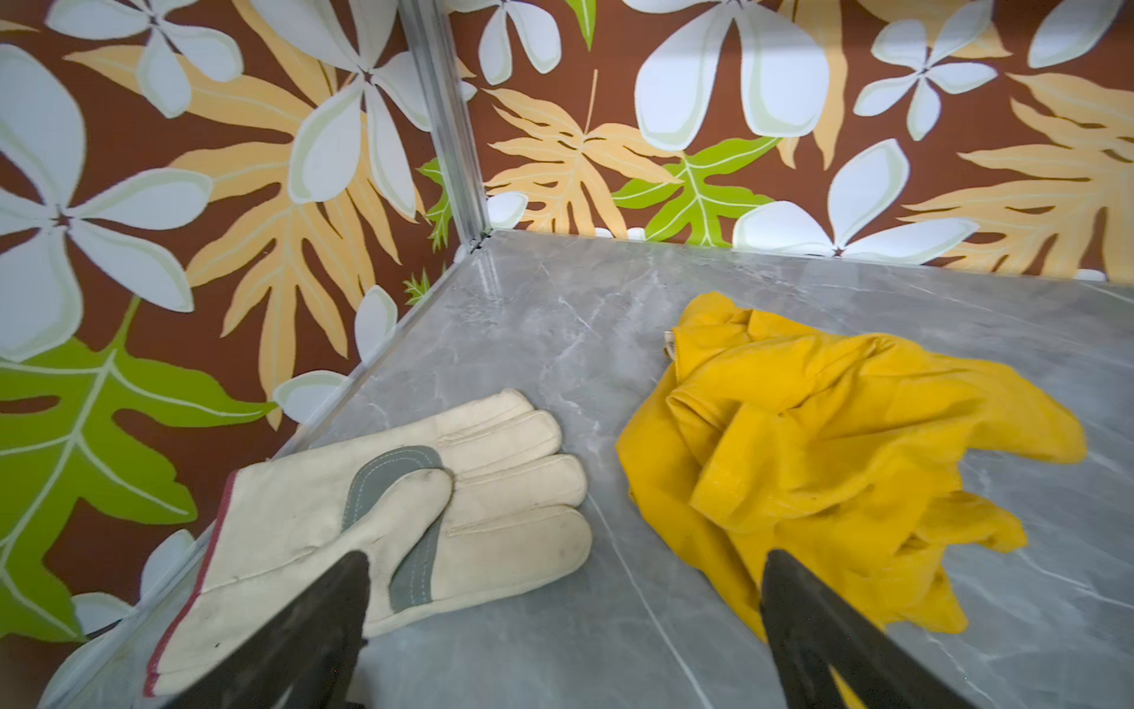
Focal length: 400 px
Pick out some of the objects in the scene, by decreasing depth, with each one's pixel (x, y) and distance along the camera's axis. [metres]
- white work glove: [464, 506], 0.262 m
- yellow cloth: [763, 432], 0.206 m

